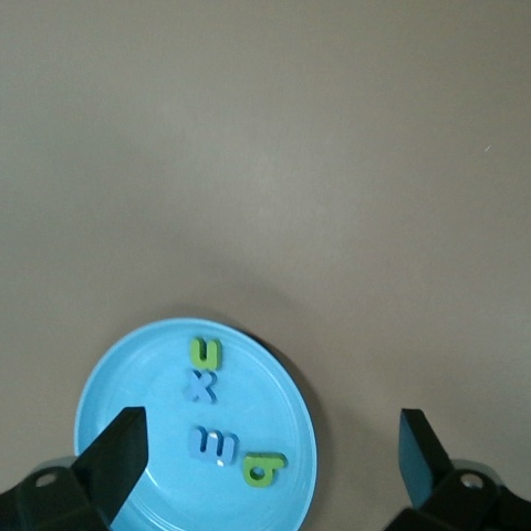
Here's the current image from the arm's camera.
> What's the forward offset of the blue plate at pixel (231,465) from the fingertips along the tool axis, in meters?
0.165 m in the pointing direction.
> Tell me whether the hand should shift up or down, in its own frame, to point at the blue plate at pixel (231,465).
Move down.
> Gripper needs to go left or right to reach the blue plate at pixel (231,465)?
Easy: left.
